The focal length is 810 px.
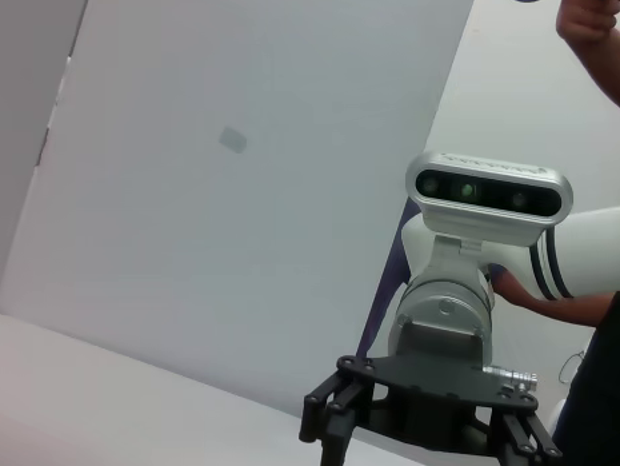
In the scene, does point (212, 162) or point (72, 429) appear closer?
point (72, 429)

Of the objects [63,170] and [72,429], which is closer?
[72,429]

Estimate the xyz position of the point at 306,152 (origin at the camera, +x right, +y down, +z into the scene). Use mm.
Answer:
(-4, -89, 901)

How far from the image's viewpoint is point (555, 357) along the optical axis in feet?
7.37

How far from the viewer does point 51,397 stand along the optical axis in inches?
29.39

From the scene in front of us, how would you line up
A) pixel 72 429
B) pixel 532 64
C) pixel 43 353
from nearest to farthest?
pixel 72 429 < pixel 43 353 < pixel 532 64

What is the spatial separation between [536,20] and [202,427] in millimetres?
1503

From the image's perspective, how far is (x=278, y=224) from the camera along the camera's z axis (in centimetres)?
90.9

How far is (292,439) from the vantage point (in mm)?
827

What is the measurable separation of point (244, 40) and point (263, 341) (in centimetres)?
33.6

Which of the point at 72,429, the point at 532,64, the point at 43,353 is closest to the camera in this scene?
the point at 72,429

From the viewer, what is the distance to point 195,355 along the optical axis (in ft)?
3.03

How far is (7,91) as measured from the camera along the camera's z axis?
0.81 metres

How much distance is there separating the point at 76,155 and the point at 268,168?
218 mm

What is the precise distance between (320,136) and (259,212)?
109 mm

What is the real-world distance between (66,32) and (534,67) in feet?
4.37

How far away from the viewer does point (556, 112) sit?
1.95 m

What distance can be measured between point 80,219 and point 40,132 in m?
0.10

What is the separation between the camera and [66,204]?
3.041 feet

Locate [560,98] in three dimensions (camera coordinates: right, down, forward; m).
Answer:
(0.600, -0.323, 1.940)

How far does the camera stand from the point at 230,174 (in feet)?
2.98

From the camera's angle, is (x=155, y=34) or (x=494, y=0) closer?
(x=155, y=34)

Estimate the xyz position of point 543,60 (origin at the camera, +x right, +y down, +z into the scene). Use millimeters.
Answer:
(558, -412, 1937)
